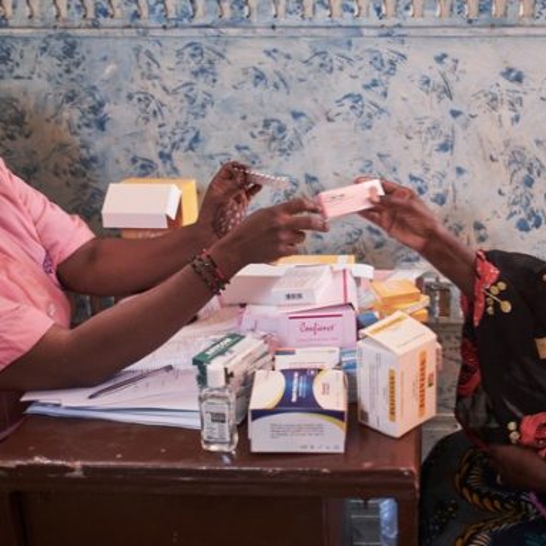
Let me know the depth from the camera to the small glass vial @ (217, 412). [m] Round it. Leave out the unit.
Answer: 1.4
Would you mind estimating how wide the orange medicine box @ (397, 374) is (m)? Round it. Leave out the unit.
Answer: 0.1
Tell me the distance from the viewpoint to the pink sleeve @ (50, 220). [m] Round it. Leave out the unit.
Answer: 1.9
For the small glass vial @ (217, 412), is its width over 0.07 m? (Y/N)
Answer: N
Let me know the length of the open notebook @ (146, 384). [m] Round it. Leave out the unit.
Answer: 0.3
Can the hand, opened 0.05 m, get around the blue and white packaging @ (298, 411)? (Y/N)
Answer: N
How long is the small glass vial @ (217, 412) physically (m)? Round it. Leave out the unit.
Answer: 0.1
